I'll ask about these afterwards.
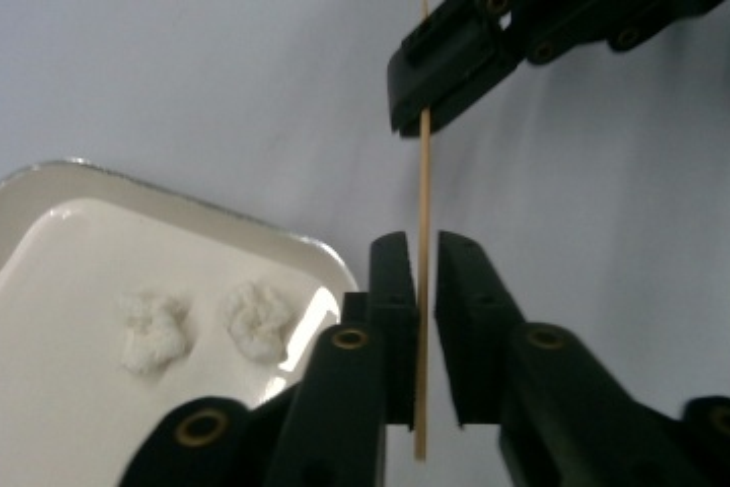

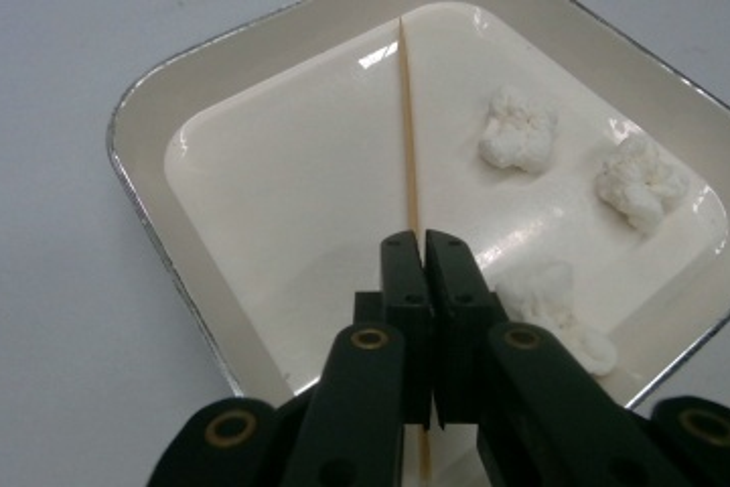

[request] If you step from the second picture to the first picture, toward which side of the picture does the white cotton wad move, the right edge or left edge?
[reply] left edge
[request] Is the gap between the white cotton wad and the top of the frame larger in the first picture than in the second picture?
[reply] yes
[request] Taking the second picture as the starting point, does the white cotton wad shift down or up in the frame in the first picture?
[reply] down
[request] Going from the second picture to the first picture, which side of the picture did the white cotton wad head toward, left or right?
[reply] left
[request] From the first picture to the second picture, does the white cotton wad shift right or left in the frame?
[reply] right
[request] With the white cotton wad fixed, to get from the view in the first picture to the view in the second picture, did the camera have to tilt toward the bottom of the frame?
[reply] yes
